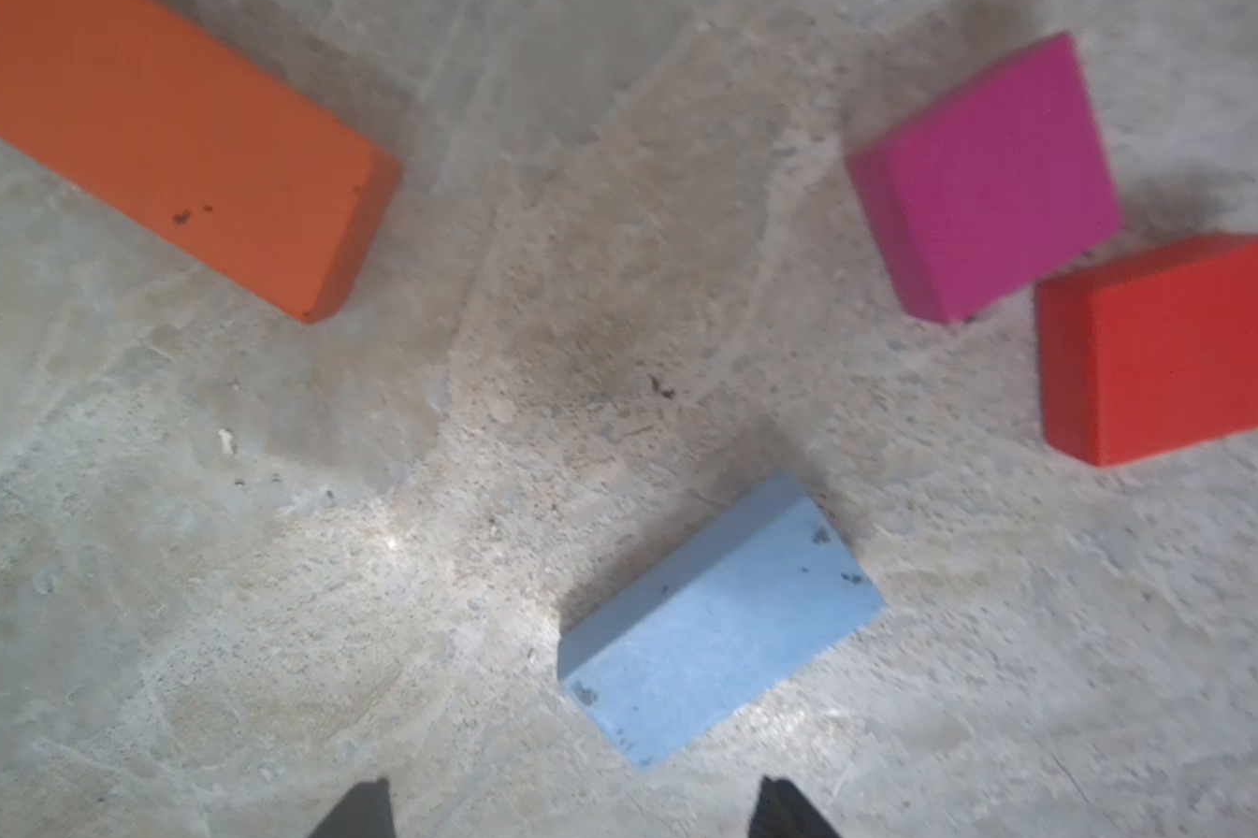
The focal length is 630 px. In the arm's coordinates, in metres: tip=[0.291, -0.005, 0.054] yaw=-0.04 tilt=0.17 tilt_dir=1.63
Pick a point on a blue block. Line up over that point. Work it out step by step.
Blue block: at (760, 593)
Where the gripper would land: (567, 671)
Error right in the picture ≈ 0.036 m
Error up in the picture ≈ 0.017 m
Picture right, in the arm's axes = (cos(yaw), sin(yaw)) = (cos(-0.04), sin(-0.04)) = (0.999, -0.040)
Picture up, in the arm's axes = (-sin(yaw), cos(yaw)) = (0.040, 0.999)
Move = error right × picture right + error up × picture up = 0.036 × (0.999, -0.040) + 0.017 × (0.040, 0.999) = (0.037, 0.016) m
Target = tip + move = (0.291, -0.005) + (0.037, 0.016) = (0.328, 0.011) m
Length of the move = √(0.037² + 0.016²) = 0.040 m
Lined up before the move (within 0.02 m)? 0.040 ≥ 0.02, so no
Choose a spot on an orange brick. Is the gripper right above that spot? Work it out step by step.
Orange brick: at (99, 79)
Where the gripper would land: (567, 671)
Error right in the picture ≈ -0.071 m
Error up in the picture ≈ 0.099 m
Picture right, in the arm's axes = (cos(yaw), sin(yaw)) = (cos(-0.04), sin(-0.04)) = (0.999, -0.040)
Picture up, in the arm's axes = (-sin(yaw), cos(yaw)) = (0.040, 0.999)
Move = error right × picture right + error up × picture up = -0.071 × (0.999, -0.040) + 0.099 × (0.040, 0.999) = (-0.067, 0.102) m
Target = tip + move = (0.291, -0.005) + (-0.067, 0.102) = (0.224, 0.097) m
Length of the move = √((-0.067)² + 0.102²) = 0.122 m
Lined up (within 0.02 m)? 0.122 ≥ 0.02, so no
